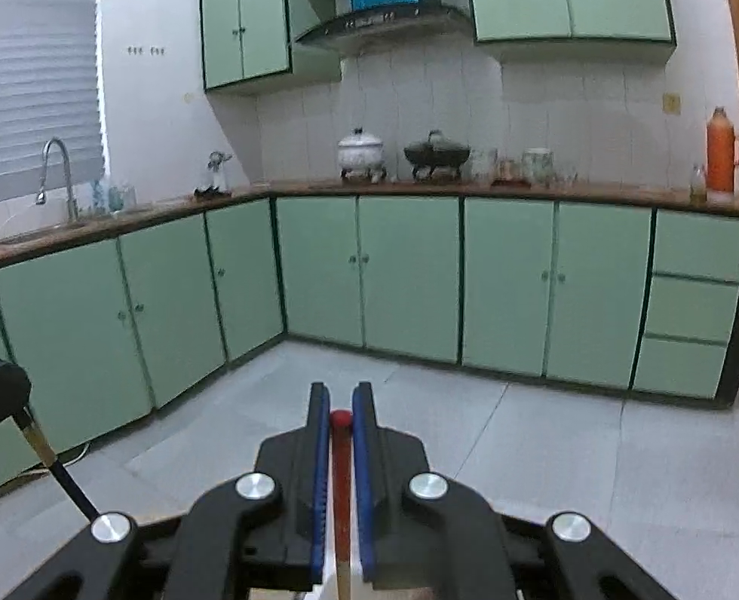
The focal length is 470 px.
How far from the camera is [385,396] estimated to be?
1839 millimetres

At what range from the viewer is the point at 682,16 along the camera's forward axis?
4.639ft

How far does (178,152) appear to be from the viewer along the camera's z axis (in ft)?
7.346

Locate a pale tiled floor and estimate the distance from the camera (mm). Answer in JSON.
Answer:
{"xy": [601, 469], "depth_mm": 1276}

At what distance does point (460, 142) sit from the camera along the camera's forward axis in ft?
7.125

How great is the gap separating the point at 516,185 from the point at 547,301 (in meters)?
0.461

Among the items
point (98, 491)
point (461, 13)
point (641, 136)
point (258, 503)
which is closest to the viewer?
point (258, 503)

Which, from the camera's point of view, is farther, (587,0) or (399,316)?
(399,316)

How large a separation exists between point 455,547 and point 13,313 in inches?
61.66

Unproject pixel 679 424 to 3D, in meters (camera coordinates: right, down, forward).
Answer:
(1.169, 0.473, 1.406)

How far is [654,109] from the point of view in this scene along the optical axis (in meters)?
1.649

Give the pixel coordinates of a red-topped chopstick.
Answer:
(341, 515)

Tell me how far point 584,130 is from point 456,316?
1047mm

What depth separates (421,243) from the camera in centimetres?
186.1

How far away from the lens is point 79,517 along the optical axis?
1110 mm

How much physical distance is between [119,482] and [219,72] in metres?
2.078

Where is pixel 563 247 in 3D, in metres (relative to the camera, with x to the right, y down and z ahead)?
(0.707, -0.185, 1.573)

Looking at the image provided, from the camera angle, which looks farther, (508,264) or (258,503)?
(508,264)

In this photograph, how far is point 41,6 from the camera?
4.504ft
